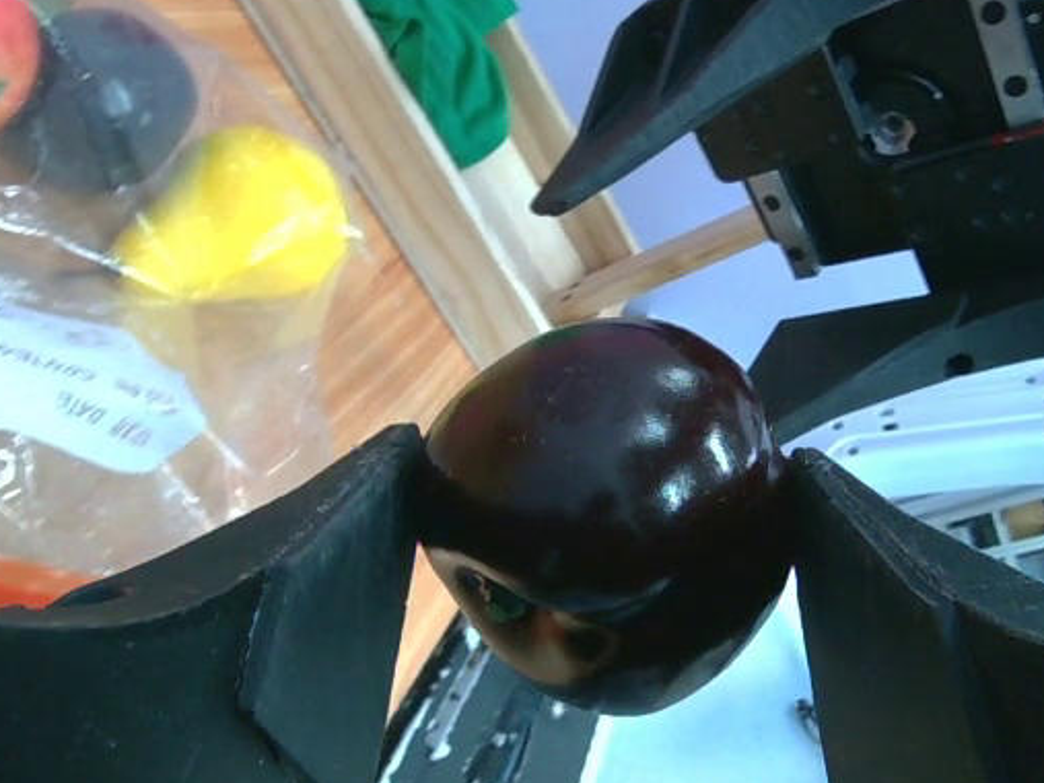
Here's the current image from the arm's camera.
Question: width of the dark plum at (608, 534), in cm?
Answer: 5.5

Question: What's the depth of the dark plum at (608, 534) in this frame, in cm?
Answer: 10.6

